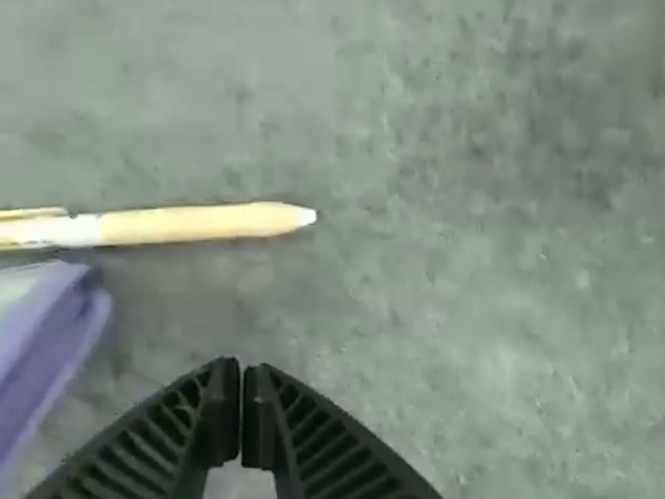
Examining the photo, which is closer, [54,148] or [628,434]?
[628,434]

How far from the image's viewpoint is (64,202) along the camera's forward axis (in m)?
0.230

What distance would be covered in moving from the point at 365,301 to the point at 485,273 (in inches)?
1.48

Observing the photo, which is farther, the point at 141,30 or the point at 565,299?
the point at 141,30

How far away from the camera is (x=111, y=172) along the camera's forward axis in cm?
22.8

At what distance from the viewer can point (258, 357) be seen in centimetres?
21.5

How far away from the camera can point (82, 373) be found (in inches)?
8.88

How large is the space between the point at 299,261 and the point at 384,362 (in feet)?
0.137

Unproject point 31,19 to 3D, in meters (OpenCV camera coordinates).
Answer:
(-0.108, -0.083, 0.239)

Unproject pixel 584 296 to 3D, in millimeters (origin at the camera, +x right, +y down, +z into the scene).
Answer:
(74, 14, 201)

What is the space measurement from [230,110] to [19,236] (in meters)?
0.084

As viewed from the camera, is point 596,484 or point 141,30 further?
point 141,30

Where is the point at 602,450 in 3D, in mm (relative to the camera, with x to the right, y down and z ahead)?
(79, 59, 199)

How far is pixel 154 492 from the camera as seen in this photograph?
0.094 metres

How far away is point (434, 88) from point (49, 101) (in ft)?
0.440

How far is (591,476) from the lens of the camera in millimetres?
199

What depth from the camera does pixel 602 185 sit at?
0.203 meters

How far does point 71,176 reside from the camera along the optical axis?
0.231 metres

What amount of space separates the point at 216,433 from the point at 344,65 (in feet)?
0.452

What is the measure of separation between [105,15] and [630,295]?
19.5 cm

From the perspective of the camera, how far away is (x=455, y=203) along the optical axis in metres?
0.209
